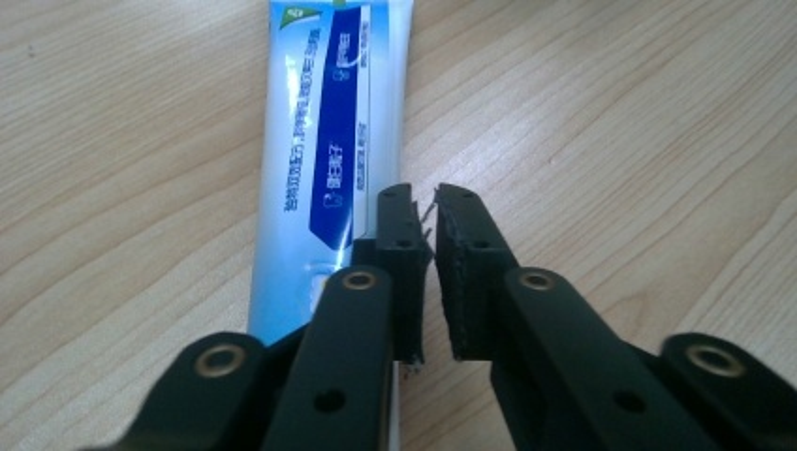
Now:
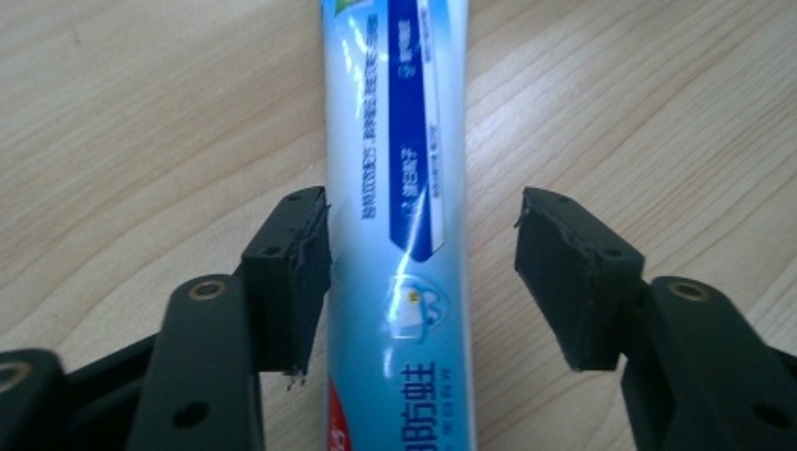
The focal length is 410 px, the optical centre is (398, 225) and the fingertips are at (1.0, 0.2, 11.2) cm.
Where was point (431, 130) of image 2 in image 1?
[360, 128]
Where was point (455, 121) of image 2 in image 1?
[388, 120]
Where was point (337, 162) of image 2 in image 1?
[267, 159]
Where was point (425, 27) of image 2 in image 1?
[365, 37]
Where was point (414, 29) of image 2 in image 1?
[354, 39]
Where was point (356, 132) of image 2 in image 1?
[286, 131]
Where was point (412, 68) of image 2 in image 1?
[347, 72]
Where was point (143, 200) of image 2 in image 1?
[82, 203]
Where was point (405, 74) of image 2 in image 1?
[339, 77]
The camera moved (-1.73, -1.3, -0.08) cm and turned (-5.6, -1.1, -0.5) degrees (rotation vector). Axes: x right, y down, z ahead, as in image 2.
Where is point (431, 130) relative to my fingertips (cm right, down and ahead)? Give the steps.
Match in image 1: (360, 128)
Lens distortion: small
Corrected for the turn = (360, 128) rotated by (5.6, 1.1, 0.5) degrees = (368, 84)
Parallax in x = 368 - 431 = -63 px
Pixels from centre = 368 - 398 = -30 px
Depth = (focal length * move right - pixels from centre * move ahead) / parallax = (410 * (-1.73) - (-30) * (-0.08)) / (-63) = (-709.3 - 2.4) / (-63) = -711.7 / (-63) = 11.3 cm
Right of the camera = (x - centre x) * depth / focal length = (431 - 398) * 11.3 / 410 = 0.9 cm
Down from the camera = (y - centre y) * depth / focal length = (130 - 225) * 11.3 / 410 = -2.6 cm
Offset = (right, down, depth) - fingertips = (0.9, -2.6, 11.3) - (1.0, 0.2, 11.2) = (-0.1, -2.8, 0.1) cm
If I closed now, would that point be between the fingertips? no
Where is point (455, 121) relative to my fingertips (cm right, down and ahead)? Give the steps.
Match in image 1: (388, 120)
Lens distortion: small
Corrected for the turn = (388, 120) rotated by (5.6, 1.1, 0.5) degrees = (397, 76)
Parallax in x = 397 - 455 = -58 px
Pixels from centre = 397 - 398 = -1 px
Depth = (focal length * move right - pixels from centre * move ahead) / parallax = (410 * (-1.73) - (-1) * (-0.08)) / (-58) = (-709.3 - 0.08) / (-58) = -709.38 / (-58) = 12.2 cm
Right of the camera = (x - centre x) * depth / focal length = (455 - 398) * 12.2 / 410 = 1.7 cm
Down from the camera = (y - centre y) * depth / focal length = (121 - 225) * 12.2 / 410 = -3.1 cm
Offset = (right, down, depth) - fingertips = (1.7, -3.1, 12.2) - (1.0, 0.2, 11.2) = (0.7, -3.3, 1.0) cm
If I closed now, would that point be between the fingertips? no
